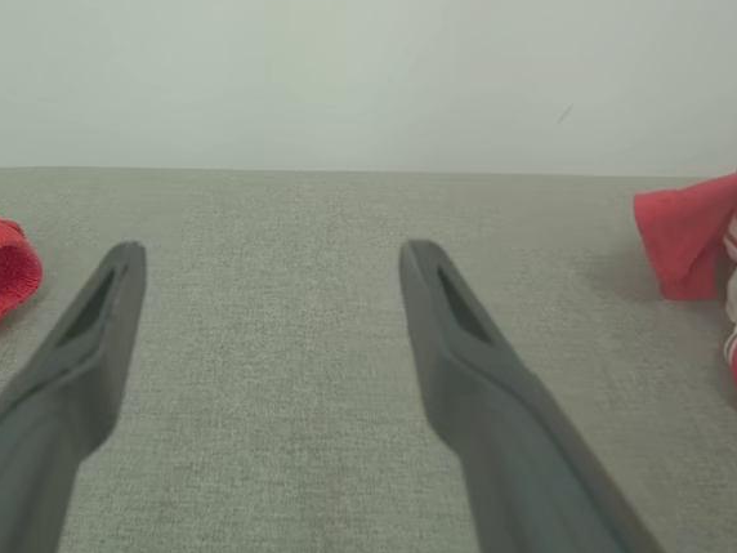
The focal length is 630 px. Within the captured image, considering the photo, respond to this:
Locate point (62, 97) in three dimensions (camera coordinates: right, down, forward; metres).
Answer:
(-0.302, -0.178, 0.575)

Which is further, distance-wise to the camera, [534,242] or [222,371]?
[534,242]

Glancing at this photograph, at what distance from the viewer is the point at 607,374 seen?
0.960ft

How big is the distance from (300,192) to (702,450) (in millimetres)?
271

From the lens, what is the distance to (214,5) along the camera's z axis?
1.814 ft

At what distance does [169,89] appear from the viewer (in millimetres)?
585

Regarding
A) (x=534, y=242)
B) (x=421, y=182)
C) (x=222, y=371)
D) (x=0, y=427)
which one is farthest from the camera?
(x=421, y=182)

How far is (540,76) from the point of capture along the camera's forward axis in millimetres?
623

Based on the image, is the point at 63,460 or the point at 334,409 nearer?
the point at 63,460

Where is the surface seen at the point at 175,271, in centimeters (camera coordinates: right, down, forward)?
(-10.5, -0.3, 33.2)

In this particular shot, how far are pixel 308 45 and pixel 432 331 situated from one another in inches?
21.19

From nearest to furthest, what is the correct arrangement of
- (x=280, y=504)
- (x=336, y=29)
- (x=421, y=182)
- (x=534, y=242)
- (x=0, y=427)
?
(x=0, y=427) → (x=280, y=504) → (x=534, y=242) → (x=421, y=182) → (x=336, y=29)

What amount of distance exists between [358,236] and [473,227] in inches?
2.84

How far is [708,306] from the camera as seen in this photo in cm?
34.3

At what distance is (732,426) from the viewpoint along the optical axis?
10.85 inches

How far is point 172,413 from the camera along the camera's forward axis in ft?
0.820

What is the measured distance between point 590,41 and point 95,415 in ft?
2.065

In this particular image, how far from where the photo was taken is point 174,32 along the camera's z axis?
1.836 feet

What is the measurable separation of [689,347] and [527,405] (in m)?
0.261

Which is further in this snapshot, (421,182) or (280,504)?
(421,182)

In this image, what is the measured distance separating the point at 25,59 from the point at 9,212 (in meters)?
0.250

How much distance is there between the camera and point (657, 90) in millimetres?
643

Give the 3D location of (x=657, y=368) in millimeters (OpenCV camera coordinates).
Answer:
(126, 40, 300)
